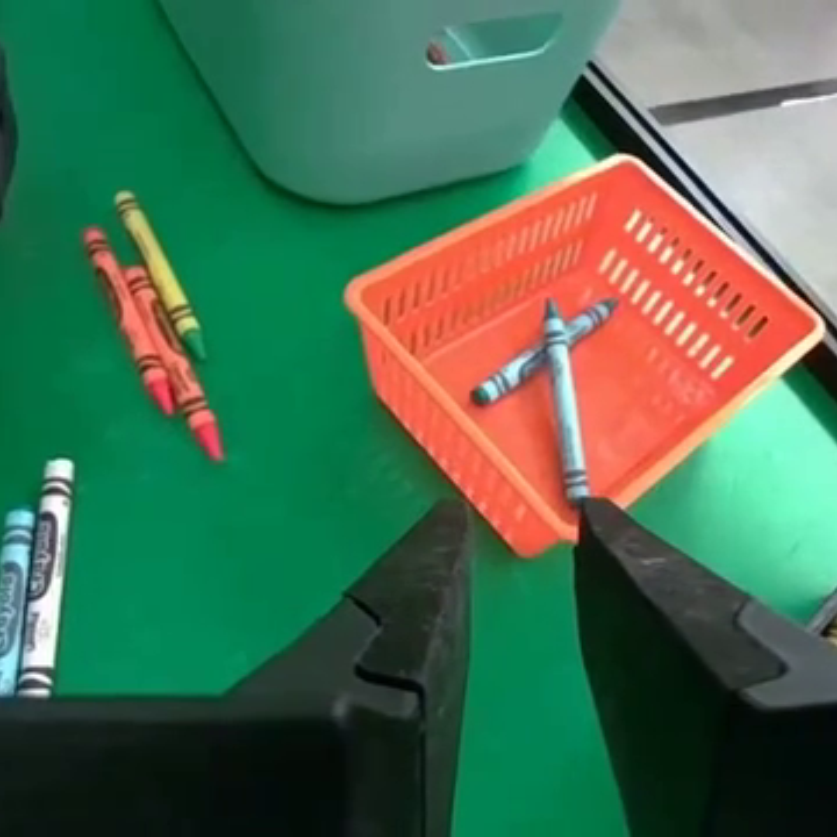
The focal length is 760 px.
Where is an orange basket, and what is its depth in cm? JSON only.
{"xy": [703, 289], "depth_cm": 31.8}
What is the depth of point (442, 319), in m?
0.297
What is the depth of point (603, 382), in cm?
32.1
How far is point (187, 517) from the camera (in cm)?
25.4
